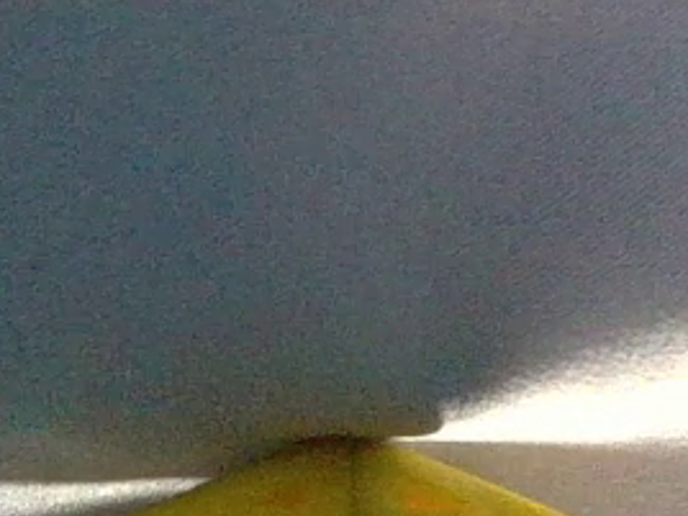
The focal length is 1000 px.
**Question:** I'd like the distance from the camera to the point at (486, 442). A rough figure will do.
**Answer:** The distance from the camera to the point at (486, 442) is 0.10 metres.

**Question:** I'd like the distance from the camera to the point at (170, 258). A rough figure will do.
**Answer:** The distance from the camera to the point at (170, 258) is 0.08 metres.

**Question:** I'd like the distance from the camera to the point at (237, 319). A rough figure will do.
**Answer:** The distance from the camera to the point at (237, 319) is 0.09 metres.

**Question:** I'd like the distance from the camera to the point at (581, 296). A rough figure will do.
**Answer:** The distance from the camera to the point at (581, 296) is 0.09 metres.

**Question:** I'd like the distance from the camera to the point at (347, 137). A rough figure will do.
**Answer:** The distance from the camera to the point at (347, 137) is 0.08 metres.

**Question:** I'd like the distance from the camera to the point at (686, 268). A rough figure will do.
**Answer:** The distance from the camera to the point at (686, 268) is 0.09 metres.

